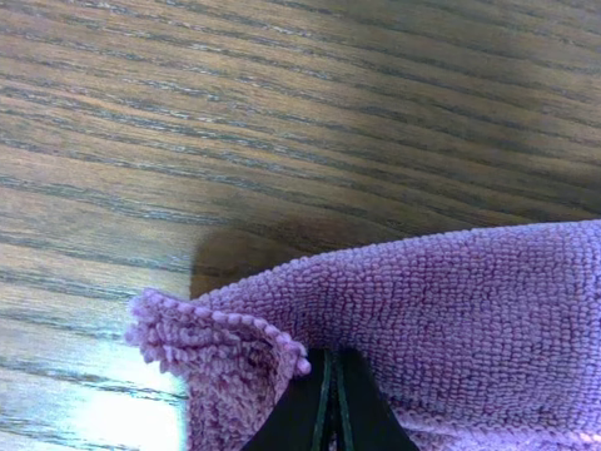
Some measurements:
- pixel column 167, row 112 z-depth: 10.2 centimeters
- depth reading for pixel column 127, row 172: 10.2 centimeters
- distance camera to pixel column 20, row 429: 9.9 centimeters
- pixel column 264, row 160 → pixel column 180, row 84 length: 2.8 centimeters
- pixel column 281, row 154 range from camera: 10.2 centimeters
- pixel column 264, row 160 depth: 10.2 centimeters
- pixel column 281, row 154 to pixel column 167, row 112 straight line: 3.0 centimeters
